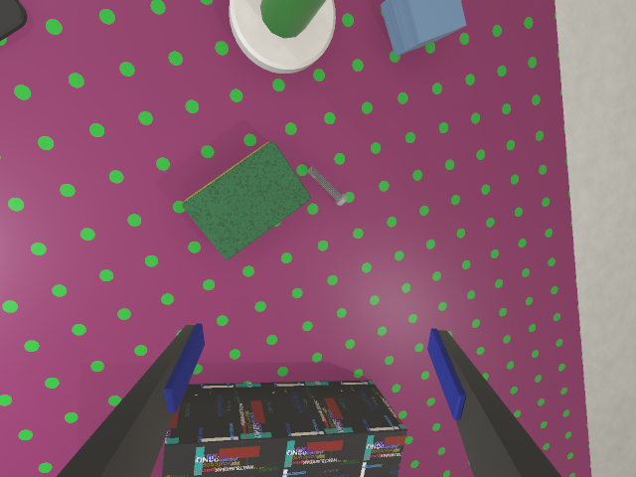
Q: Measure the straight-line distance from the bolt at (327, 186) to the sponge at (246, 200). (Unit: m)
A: About 0.082 metres
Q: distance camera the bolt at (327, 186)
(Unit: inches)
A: About 14.3 inches
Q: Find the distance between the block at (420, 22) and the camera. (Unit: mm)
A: About 317 millimetres
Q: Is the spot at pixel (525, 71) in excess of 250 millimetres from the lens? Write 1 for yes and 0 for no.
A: 1
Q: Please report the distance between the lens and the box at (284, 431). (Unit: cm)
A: About 32.8 centimetres
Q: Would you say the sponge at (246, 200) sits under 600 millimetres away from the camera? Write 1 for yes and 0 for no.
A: 1
